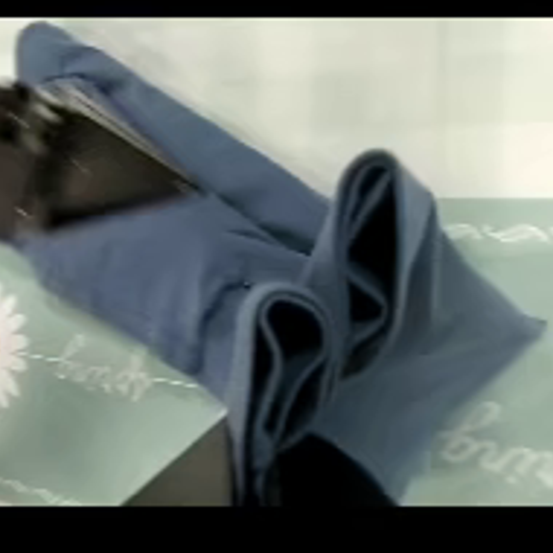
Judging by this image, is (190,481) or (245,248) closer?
(190,481)

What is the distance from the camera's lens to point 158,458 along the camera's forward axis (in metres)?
0.484

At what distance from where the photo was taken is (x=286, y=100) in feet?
1.448

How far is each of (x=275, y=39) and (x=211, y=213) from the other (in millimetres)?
124

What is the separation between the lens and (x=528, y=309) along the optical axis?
366 mm

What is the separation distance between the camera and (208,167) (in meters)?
0.440

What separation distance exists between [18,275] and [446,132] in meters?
0.359

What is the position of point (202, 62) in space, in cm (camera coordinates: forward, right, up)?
(47.4, -5.2, 15.1)

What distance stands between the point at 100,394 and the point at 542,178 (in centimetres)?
34.5

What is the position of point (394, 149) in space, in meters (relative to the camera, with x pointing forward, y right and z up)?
(0.406, 0.070, 0.076)

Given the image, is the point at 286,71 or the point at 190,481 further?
the point at 286,71

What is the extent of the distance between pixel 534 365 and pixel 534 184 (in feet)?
0.319

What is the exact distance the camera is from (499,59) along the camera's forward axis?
37.8 cm

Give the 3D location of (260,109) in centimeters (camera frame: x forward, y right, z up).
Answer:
(45.1, -1.1, 11.2)

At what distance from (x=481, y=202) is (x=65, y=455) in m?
0.373

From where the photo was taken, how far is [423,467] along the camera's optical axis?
1.283 feet

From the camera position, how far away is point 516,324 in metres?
0.365

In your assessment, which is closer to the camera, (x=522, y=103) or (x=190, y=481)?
(x=190, y=481)

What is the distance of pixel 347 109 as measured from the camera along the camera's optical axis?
42.0cm

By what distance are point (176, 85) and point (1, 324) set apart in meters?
0.256

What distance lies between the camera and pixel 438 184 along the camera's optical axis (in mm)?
392
